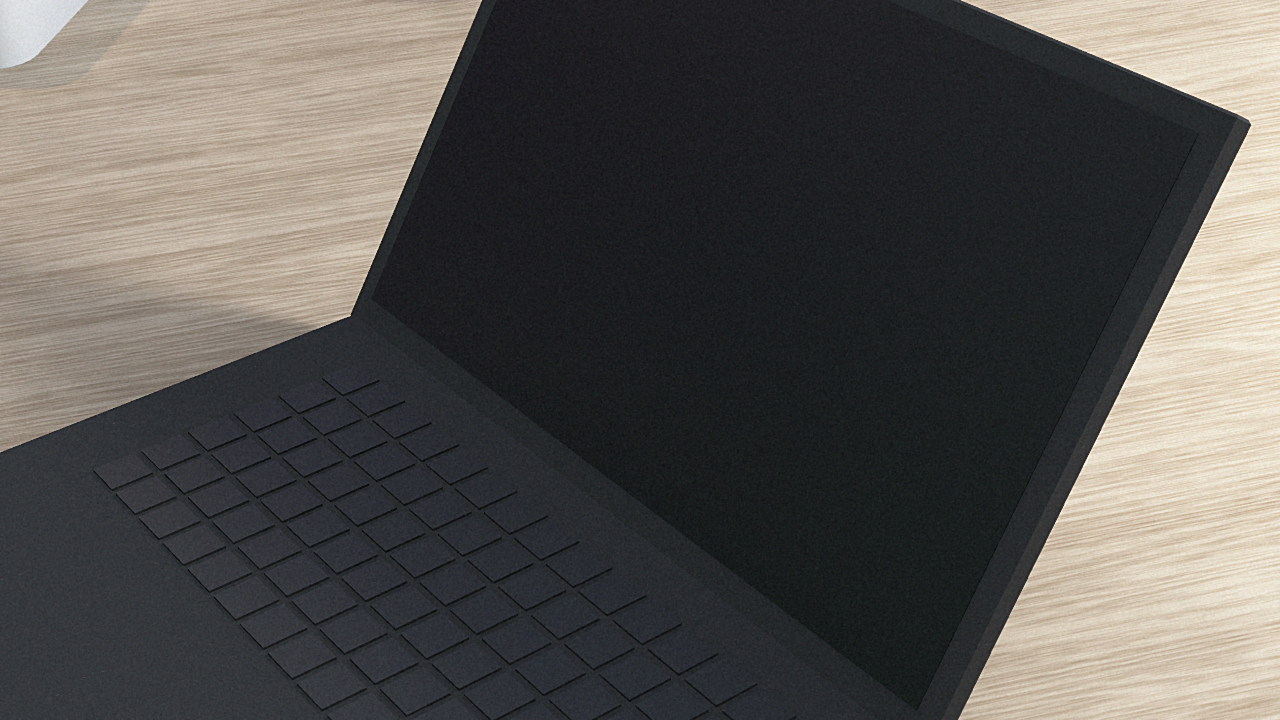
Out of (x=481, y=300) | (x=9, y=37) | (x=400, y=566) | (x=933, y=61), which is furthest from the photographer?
(x=9, y=37)

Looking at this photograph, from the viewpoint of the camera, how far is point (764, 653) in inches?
26.56

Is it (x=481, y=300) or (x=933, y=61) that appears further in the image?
(x=481, y=300)

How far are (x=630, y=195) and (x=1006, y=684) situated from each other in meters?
0.218

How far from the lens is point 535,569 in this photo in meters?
0.715

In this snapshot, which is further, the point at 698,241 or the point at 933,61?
the point at 698,241

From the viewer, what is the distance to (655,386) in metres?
0.736

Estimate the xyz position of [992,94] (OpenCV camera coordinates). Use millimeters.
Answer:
(108, -81, 656)

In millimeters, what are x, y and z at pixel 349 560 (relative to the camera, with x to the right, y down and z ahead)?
(-98, 68, 723)

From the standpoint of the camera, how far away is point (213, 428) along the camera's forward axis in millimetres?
795

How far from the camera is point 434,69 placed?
3.580 feet

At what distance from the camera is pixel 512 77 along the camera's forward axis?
0.818 meters

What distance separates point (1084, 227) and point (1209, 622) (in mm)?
154

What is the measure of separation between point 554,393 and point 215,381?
0.471 ft

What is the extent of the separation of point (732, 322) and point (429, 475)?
0.129 metres

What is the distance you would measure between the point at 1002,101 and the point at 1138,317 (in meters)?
0.087

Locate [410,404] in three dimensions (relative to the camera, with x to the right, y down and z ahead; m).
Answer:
(-0.086, 0.017, 0.805)

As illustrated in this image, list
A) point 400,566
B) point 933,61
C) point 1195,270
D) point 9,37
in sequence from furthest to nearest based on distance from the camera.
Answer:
point 9,37 → point 1195,270 → point 400,566 → point 933,61

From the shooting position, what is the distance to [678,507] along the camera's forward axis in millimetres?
719

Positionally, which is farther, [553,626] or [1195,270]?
[1195,270]

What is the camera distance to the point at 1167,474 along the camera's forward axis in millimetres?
767

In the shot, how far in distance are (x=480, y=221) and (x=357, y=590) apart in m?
0.172

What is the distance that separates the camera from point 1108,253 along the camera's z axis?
61.7 centimetres
